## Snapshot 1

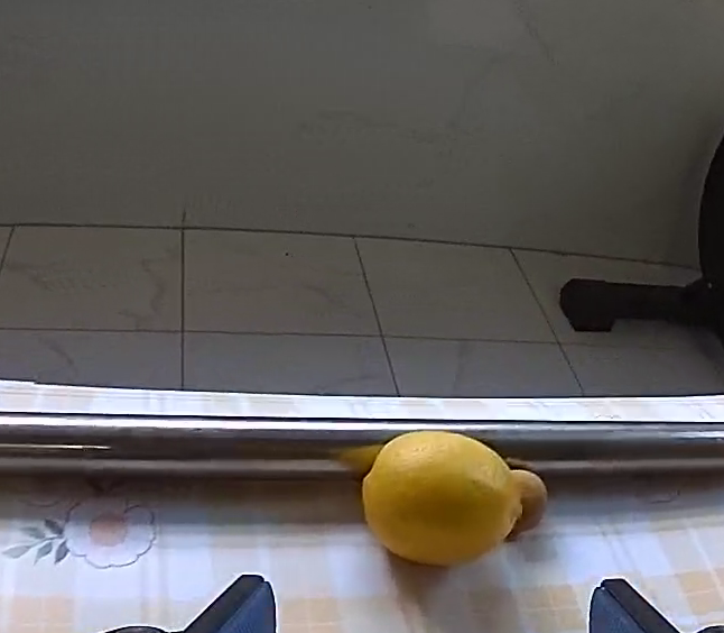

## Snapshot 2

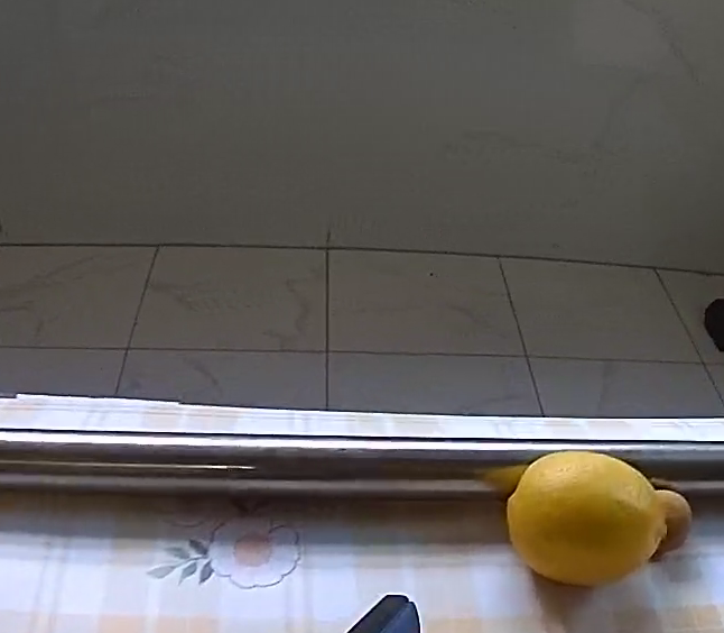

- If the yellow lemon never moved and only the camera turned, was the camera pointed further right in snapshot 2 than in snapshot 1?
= no
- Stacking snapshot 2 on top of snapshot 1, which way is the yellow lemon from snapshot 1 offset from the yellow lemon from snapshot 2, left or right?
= left
